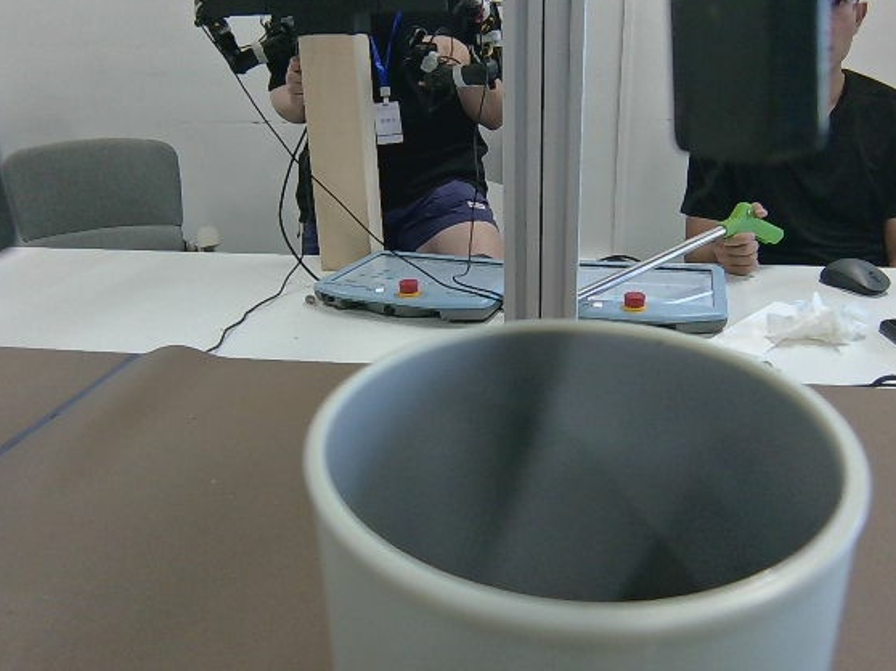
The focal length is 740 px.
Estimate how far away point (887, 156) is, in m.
1.411
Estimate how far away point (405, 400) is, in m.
0.142
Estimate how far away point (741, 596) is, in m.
0.092
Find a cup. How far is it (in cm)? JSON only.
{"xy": [567, 508], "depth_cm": 16.0}
